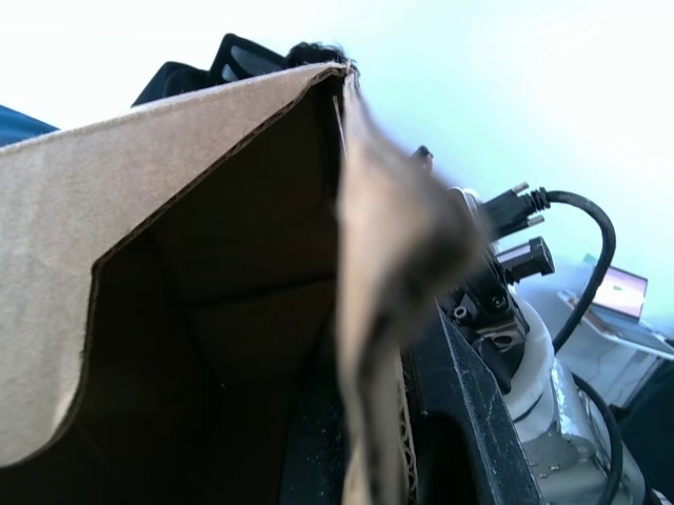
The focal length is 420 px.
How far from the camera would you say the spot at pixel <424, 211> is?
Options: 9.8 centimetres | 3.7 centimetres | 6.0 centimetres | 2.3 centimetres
6.0 centimetres
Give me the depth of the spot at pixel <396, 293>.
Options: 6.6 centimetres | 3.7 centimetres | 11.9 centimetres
6.6 centimetres
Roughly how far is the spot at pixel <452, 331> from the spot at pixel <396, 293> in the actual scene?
1.4 centimetres
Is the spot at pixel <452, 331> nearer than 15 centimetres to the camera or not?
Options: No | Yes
Yes
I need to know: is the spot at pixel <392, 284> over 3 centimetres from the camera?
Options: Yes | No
Yes
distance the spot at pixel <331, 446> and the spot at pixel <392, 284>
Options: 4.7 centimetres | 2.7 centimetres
2.7 centimetres
